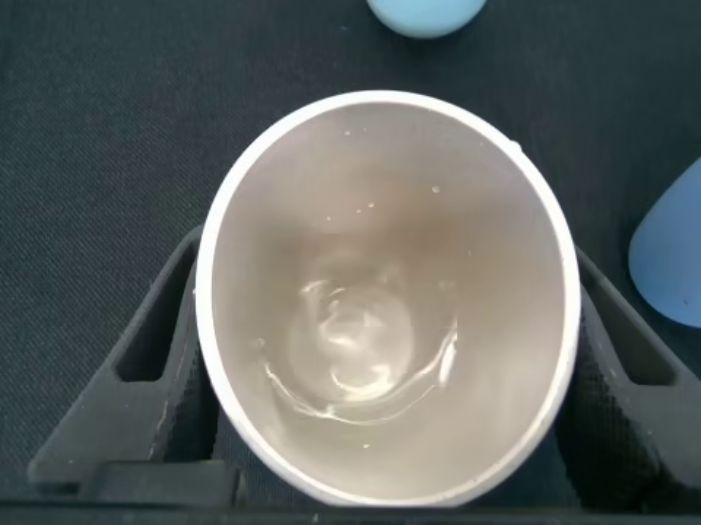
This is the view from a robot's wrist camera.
[request] i need the depth for the spot at (x=111, y=479)
Use metres.
[reply] 0.060
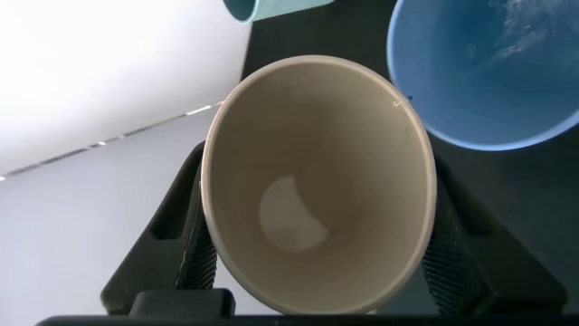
[request] i need the depth for the spot at (x=80, y=295)
Use metres.
[reply] 0.401
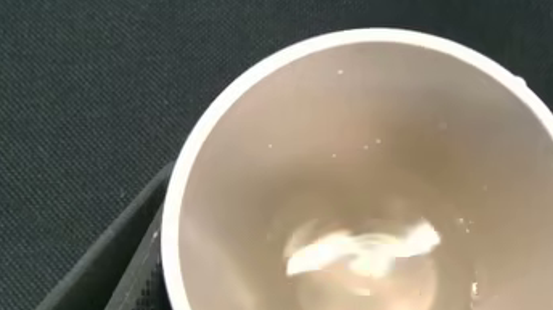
[request] i need the depth for the spot at (x=79, y=0)
Use metres.
[reply] 0.250
